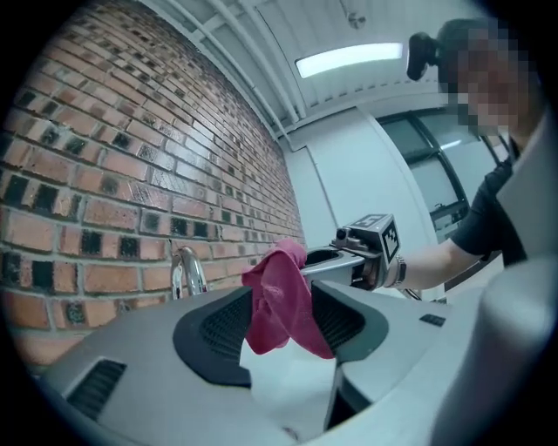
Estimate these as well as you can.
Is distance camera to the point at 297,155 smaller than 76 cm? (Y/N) N
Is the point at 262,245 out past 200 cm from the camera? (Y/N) N
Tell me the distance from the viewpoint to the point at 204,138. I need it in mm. 446 mm
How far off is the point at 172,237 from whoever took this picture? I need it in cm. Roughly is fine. 27 cm
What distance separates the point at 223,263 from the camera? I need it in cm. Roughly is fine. 40 cm
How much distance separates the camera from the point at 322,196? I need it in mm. 1552 mm
